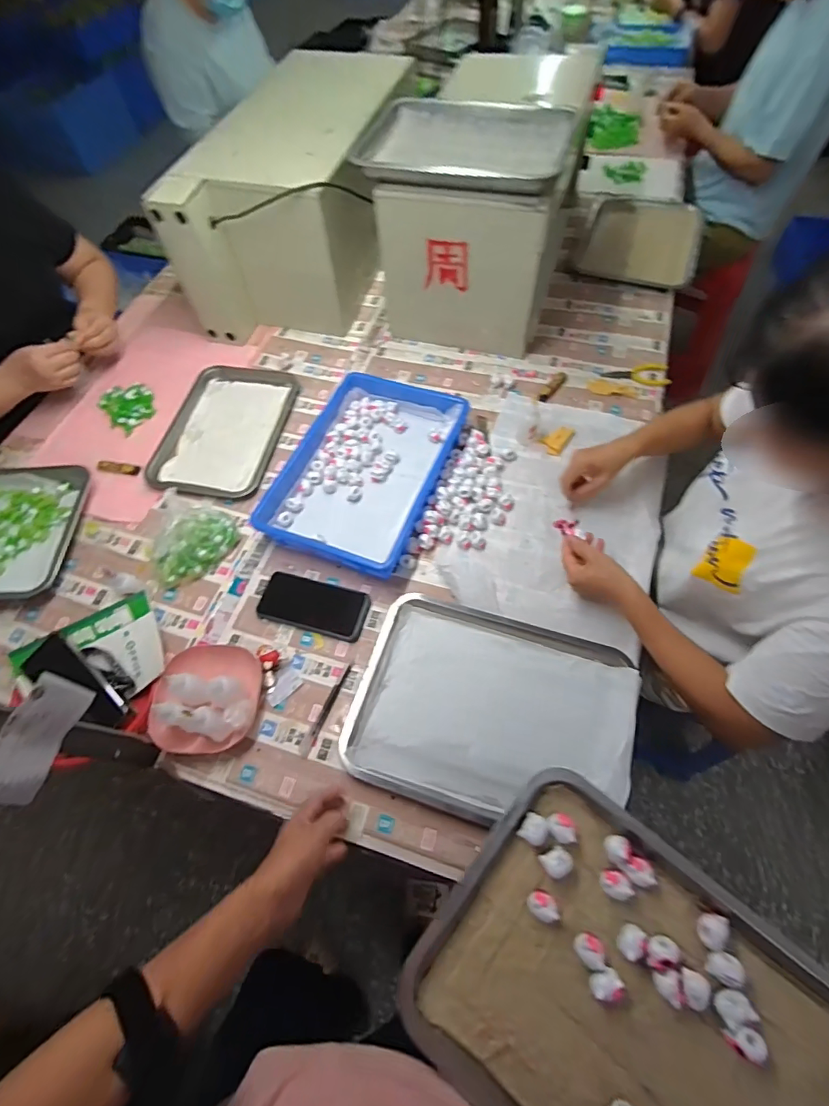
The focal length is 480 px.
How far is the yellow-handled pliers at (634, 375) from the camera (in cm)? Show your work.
Opposite edges: (602, 373), (668, 379)
Real size across the line of sight ≈ 12.8 cm
Apparent size = √((668 − 602)² + (379 − 373)²) = 66 px
Depth = focal length × real size ÷ apparent size = 480 × 12.8 ÷ 66 = 93.1 cm
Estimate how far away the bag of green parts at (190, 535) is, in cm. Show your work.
Opposite edges: (171, 491), (171, 590)
Real size across the line of sight ≈ 16.2 cm
Apparent size = 590 − 491 = 99 px
Depth = focal length × real size ÷ apparent size = 480 × 16.2 ÷ 99 = 78.5 cm
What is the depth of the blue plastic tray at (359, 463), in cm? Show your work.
Opposite edges: (403, 383), (319, 558)
Real size across the line of sight ≈ 32.7 cm
Apparent size = √((403 − 319)² + (558 − 383)²) = 194 px
Depth = focal length × real size ÷ apparent size = 480 × 32.7 ÷ 194 = 80.9 cm
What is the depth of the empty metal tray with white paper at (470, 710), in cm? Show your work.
Opposite edges: (359, 684), (631, 760)
Real size across the line of sight ≈ 38.1 cm
Apparent size = √((631 − 359)² + (760 − 684)²) = 282 px
Depth = focal length × real size ÷ apparent size = 480 × 38.1 ÷ 282 = 64.9 cm
